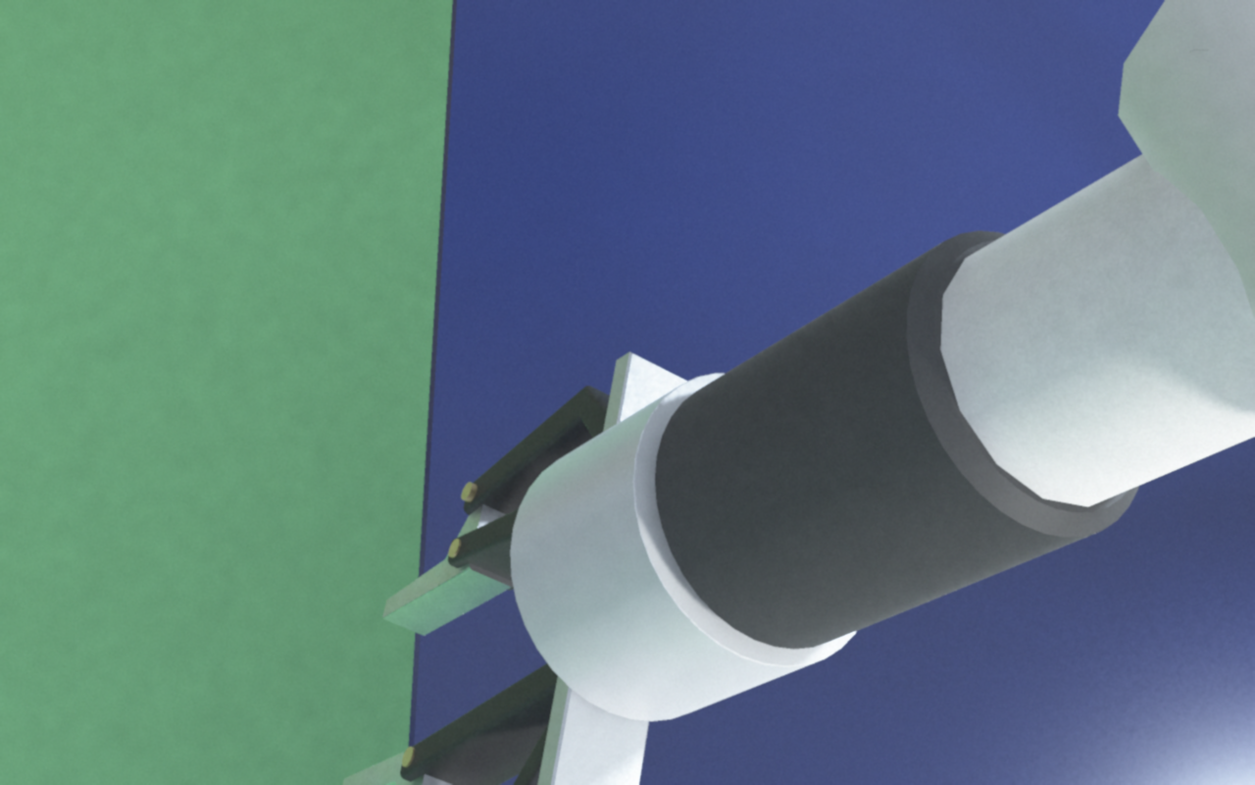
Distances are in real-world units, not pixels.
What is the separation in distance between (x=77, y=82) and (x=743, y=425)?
1.325 meters

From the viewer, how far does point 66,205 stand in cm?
149.7

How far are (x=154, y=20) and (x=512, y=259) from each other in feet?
3.105

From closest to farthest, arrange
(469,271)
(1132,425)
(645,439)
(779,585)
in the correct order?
1. (1132,425)
2. (779,585)
3. (645,439)
4. (469,271)

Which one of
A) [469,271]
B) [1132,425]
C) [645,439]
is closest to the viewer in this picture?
[1132,425]

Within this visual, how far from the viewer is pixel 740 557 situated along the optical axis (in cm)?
33.7

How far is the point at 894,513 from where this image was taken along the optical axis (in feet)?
1.021

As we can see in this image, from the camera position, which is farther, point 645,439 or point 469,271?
point 469,271

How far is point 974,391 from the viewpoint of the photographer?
29.7cm

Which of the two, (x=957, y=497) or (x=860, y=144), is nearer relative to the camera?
(x=957, y=497)

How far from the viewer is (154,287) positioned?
1464 mm

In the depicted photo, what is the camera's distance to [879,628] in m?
0.671

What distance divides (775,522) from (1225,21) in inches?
4.50

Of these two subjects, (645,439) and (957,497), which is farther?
(645,439)

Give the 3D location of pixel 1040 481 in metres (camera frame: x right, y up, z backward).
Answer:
(0.062, -0.013, -0.299)

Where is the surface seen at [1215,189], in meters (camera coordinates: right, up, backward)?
(0.076, 0.026, -0.257)

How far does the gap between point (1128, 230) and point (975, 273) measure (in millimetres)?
33

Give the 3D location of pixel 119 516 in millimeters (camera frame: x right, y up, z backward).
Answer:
(-349, -85, -1369)

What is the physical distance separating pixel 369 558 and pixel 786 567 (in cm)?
105.2

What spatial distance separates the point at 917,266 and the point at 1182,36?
6.6 centimetres

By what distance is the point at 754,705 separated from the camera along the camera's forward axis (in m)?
0.656

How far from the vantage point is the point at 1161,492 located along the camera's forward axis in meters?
0.702

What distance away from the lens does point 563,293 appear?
2.407 ft
